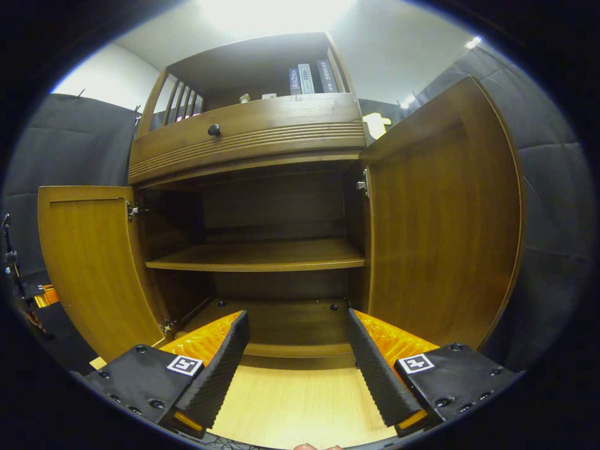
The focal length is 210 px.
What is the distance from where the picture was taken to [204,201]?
2.237 ft

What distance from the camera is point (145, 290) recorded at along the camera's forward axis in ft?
1.252

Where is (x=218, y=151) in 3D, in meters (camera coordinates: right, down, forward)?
(-0.159, -0.164, 0.347)

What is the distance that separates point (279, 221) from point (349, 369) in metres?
0.580

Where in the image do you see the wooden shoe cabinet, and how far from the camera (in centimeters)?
(246, 134), 34.1 centimeters

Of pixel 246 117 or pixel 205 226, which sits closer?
pixel 246 117

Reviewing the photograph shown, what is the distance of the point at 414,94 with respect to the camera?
910mm

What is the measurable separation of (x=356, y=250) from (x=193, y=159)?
411mm

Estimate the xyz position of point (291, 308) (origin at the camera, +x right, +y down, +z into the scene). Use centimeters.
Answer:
(-3.0, 34.0, 66.6)

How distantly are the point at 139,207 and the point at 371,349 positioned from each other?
56.0cm

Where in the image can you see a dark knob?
(214, 130)

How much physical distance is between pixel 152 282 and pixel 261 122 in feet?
1.700

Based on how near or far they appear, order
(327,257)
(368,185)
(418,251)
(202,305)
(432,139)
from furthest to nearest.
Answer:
(202,305) → (327,257) → (368,185) → (418,251) → (432,139)

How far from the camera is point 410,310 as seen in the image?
0.187 metres

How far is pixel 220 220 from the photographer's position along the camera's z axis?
2.251ft

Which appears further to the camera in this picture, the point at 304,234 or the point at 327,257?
the point at 304,234

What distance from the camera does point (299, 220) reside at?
0.671 meters

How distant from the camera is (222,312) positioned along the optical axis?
0.627 metres

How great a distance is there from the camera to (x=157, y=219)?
46.4cm
